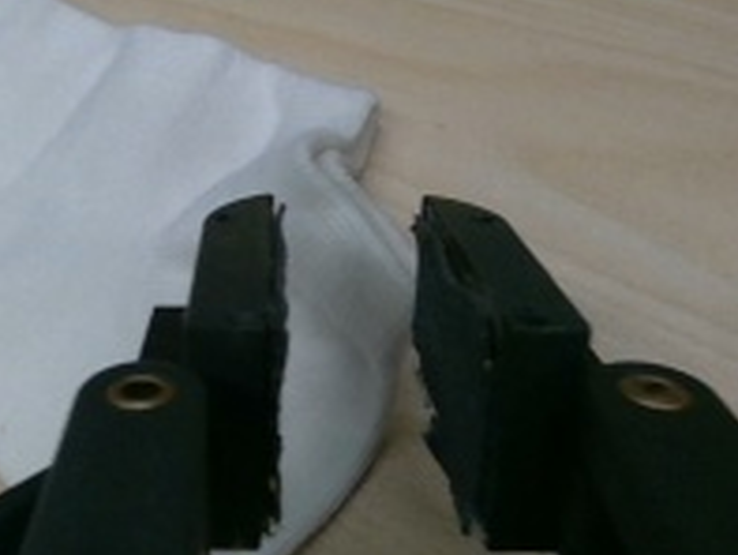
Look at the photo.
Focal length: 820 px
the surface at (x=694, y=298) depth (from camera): 14cm
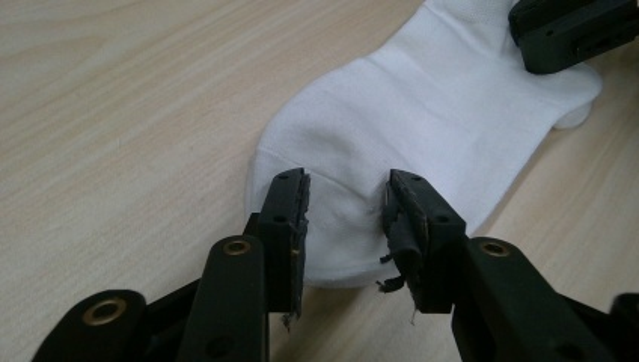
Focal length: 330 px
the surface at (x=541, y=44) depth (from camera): 15cm
